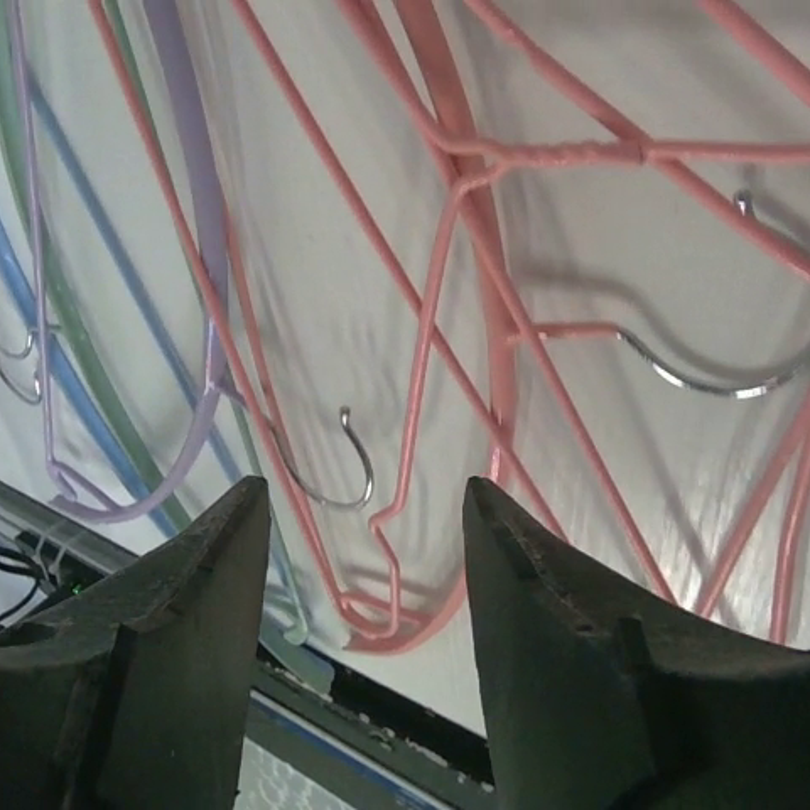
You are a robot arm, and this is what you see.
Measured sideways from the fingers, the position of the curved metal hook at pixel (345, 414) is 10 millimetres to the left.
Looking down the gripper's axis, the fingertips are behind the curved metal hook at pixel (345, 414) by 103 millimetres.
